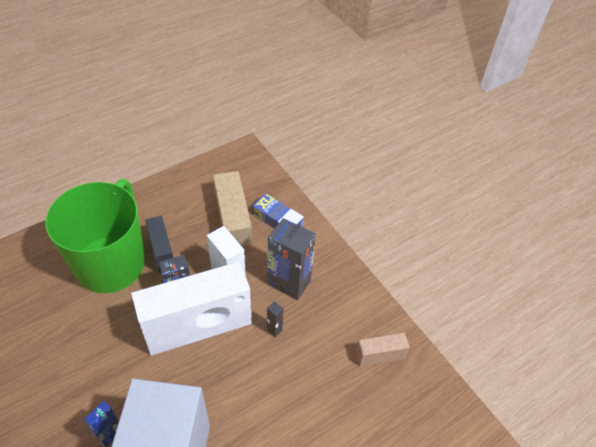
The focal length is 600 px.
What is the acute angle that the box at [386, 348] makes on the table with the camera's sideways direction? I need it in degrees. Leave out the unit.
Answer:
11
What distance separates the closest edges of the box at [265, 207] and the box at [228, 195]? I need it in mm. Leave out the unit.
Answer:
9
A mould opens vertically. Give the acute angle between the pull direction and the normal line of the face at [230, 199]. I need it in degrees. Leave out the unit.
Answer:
0
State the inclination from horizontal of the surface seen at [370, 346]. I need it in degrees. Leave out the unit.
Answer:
0
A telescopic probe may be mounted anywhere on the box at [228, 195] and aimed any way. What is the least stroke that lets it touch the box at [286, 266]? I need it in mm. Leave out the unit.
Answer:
46
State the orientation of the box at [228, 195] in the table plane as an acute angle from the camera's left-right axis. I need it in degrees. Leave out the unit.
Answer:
77
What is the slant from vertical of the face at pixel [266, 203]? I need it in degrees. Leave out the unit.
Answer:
90
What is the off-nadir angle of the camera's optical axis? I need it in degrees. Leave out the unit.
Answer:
38
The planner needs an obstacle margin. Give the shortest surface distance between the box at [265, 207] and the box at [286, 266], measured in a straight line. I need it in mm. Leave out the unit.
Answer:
42
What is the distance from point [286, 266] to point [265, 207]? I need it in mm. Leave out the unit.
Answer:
121
